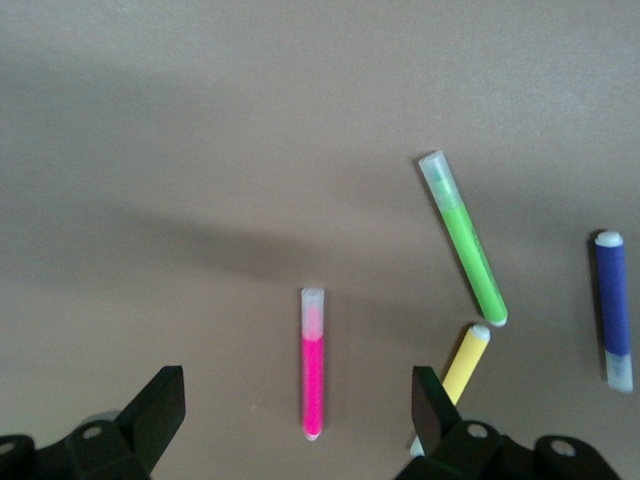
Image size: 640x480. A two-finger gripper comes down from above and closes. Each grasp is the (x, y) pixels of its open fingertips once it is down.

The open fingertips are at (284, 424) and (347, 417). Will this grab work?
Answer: No

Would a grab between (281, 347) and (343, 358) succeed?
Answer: Yes

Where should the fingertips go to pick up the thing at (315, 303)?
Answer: [[290, 370], [336, 371]]

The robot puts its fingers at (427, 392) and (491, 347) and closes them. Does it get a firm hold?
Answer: No

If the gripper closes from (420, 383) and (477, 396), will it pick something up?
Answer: No

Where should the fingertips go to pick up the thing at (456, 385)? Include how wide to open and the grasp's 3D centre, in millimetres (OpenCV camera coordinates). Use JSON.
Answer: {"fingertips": [[433, 354], [494, 360]], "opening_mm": 47, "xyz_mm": [108, 86, 294]}

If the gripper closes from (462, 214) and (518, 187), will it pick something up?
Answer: No

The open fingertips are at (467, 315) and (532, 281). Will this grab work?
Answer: No

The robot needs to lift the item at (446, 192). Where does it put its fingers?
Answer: [[439, 254], [492, 230]]

